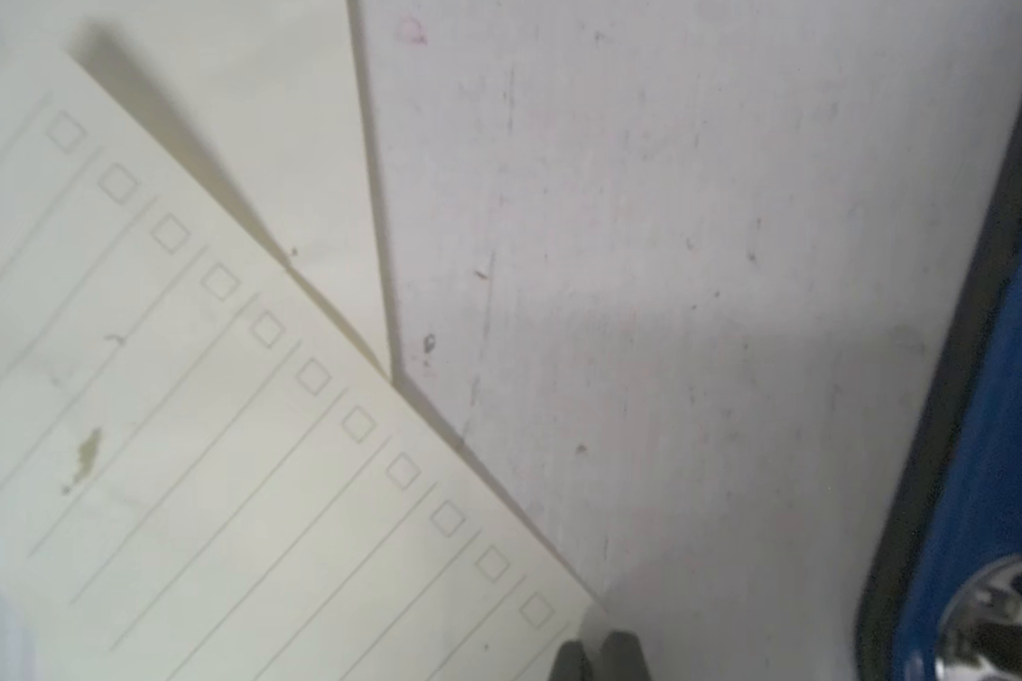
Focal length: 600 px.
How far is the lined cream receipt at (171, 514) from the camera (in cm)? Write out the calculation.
True size ≈ 6.8 cm
Edges: (42, 637), (353, 345)
Apparent size = √((353 - 42)² + (637 - 345)²) = 427 px
Depth = focal length · true size / apparent size = 600 · 6.8 / 427 = 9.6 cm
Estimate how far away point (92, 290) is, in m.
0.095
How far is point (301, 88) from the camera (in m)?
0.096
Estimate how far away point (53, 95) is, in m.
0.095
